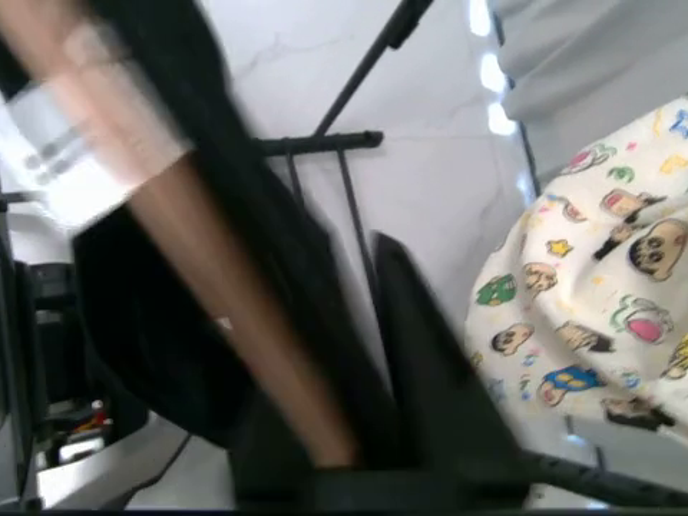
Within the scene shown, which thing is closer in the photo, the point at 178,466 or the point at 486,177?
the point at 178,466

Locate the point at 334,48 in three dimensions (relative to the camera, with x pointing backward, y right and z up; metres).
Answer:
(-1.301, -0.029, 0.591)

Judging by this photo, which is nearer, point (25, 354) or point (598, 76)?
point (25, 354)

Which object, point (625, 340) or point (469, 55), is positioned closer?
point (625, 340)

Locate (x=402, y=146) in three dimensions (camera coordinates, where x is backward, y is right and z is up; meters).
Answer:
(-1.321, 0.159, 0.313)

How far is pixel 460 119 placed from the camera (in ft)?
4.612

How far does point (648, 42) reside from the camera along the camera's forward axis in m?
1.096

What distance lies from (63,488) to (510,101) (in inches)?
58.00

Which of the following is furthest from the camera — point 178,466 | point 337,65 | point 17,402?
point 337,65

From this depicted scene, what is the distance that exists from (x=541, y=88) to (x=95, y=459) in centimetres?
141.4

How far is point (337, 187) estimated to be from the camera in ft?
4.034

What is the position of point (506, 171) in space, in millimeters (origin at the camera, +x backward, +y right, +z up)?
(-1425, 483, 260)

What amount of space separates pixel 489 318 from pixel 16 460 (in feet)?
1.549

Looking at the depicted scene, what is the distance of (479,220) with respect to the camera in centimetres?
135.9

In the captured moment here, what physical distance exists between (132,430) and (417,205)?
2.936 feet

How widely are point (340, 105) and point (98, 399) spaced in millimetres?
765

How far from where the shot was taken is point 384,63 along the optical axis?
1352mm

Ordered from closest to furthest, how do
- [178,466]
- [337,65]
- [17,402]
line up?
[17,402] → [178,466] → [337,65]

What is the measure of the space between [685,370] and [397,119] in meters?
1.116

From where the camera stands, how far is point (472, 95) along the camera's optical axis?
143.6 centimetres

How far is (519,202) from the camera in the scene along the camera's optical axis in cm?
141.6

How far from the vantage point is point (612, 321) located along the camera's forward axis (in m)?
0.427

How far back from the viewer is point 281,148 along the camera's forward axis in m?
1.172
